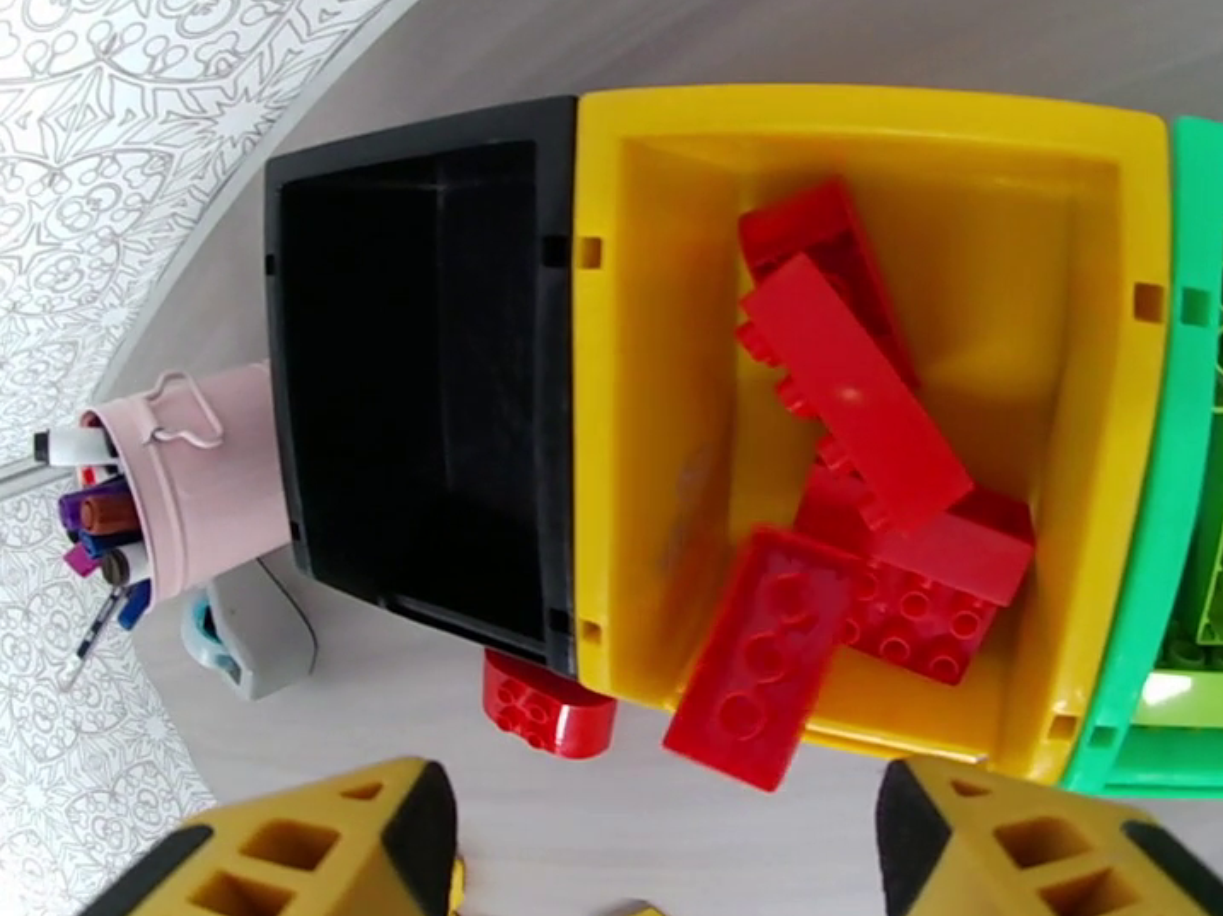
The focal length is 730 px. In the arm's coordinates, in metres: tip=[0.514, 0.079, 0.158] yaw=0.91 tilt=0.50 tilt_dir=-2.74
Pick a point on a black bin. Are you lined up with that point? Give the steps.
Black bin: pixel (418, 379)
Going straight down, the gripper lands at: (857, 549)
Error right in the picture: about -0.167 m
Error up in the picture: about 0.032 m
Picture right, in the arm's axes = (cos(yaw), sin(yaw)) = (cos(0.91), sin(0.91)) = (0.614, 0.790)
Picture up, in the arm's axes = (-sin(yaw), cos(yaw)) = (-0.790, 0.614)
Move = error right * picture right + error up * picture up = -0.167 * (0.614, 0.790) + 0.032 * (-0.790, 0.614) = (-0.128, -0.112) m
Target = tip + move = (0.514, 0.079) + (-0.128, -0.112) = (0.386, -0.033) m
Distance to move = sqrt((-0.128)^2 + (-0.112)^2) = 0.170 m
Lined up (within 0.02 m)? 0.170 >= 0.02, so no
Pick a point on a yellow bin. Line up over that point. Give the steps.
Yellow bin: pixel (1092, 174)
Going straight down, the gripper lands at: (857, 549)
Error right in the picture: about 0.051 m
Error up in the picture: about 0.093 m
Picture right, in the arm's axes = (cos(yaw), sin(yaw)) = (cos(0.91), sin(0.91)) = (0.614, 0.790)
Picture up, in the arm's axes = (-sin(yaw), cos(yaw)) = (-0.790, 0.614)
Move = error right * picture right + error up * picture up = 0.051 * (0.614, 0.790) + 0.093 * (-0.790, 0.614) = (-0.042, 0.097) m
Target = tip + move = (0.514, 0.079) + (-0.042, 0.097) = (0.472, 0.176) m
Distance to move = sqrt((-0.042)^2 + 0.097^2) = 0.106 m
Lined up before the move (within 0.02 m)? 0.106 >= 0.02, so no
